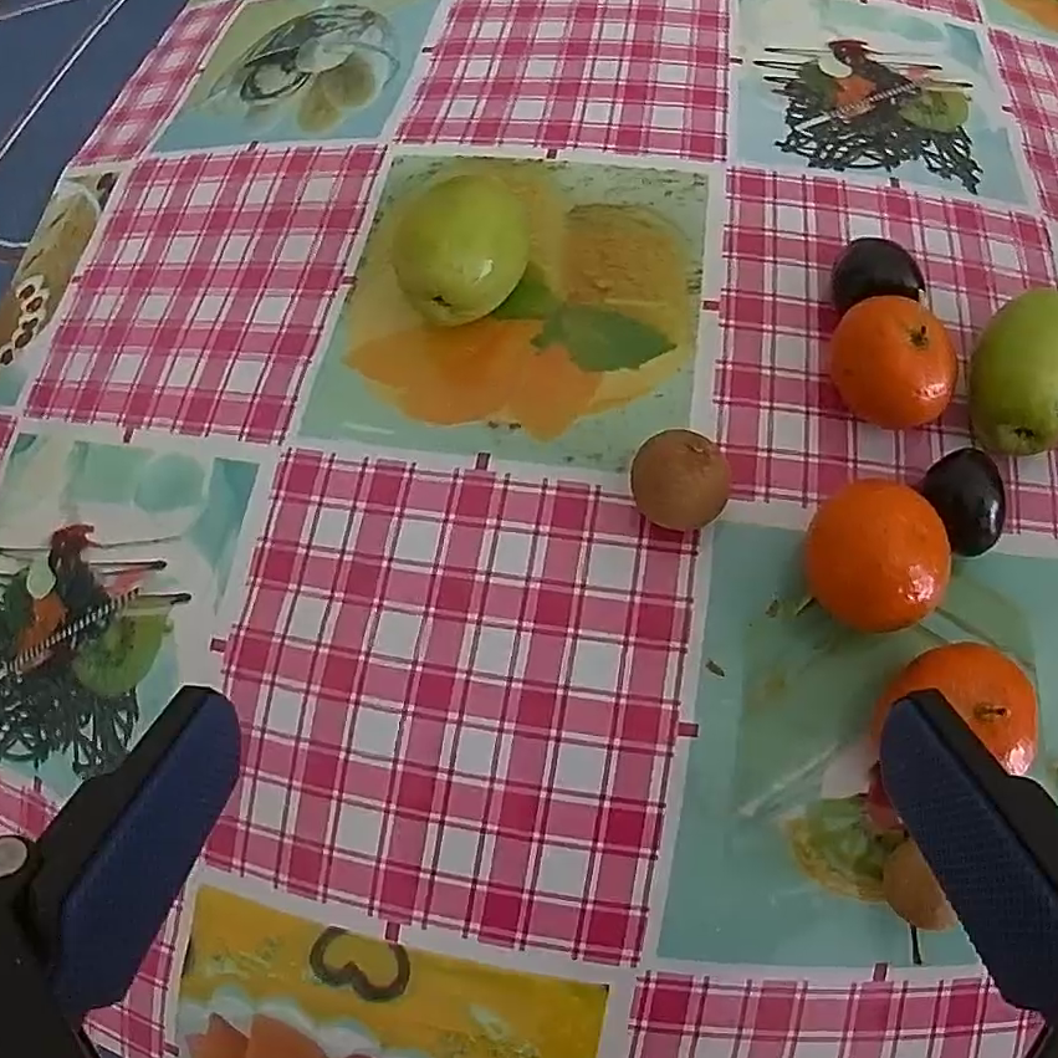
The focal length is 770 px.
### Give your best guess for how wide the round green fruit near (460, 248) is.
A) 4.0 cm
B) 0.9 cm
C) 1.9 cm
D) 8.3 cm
A) 4.0 cm

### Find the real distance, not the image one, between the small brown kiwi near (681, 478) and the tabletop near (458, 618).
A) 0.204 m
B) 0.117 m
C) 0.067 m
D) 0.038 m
C) 0.067 m

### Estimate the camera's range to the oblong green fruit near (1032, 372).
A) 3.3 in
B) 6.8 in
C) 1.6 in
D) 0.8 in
B) 6.8 in

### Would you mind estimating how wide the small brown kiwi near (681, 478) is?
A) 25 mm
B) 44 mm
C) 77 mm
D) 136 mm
A) 25 mm

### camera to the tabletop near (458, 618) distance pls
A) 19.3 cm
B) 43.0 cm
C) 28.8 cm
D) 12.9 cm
A) 19.3 cm

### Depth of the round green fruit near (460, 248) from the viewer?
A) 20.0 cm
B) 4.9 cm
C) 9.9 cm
A) 20.0 cm

